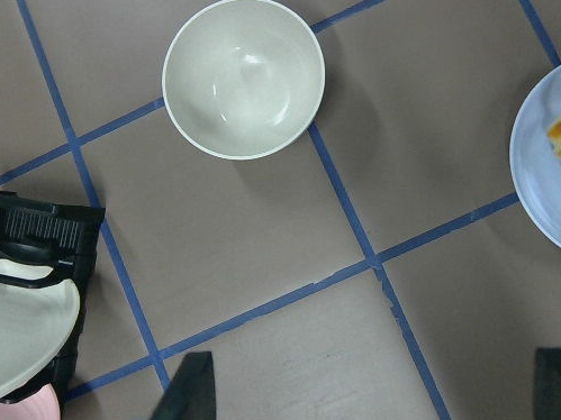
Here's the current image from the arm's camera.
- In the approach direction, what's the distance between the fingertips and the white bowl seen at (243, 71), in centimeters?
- about 38.7 centimeters
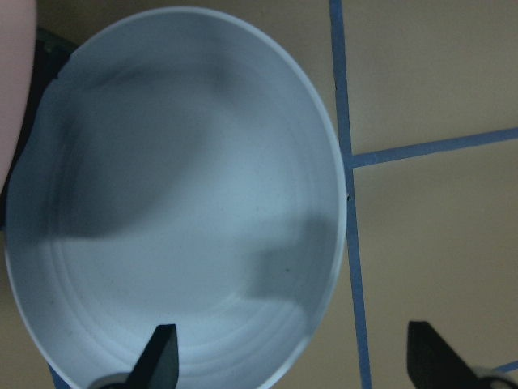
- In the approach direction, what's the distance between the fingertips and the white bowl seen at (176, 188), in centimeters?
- about 6.1 centimeters
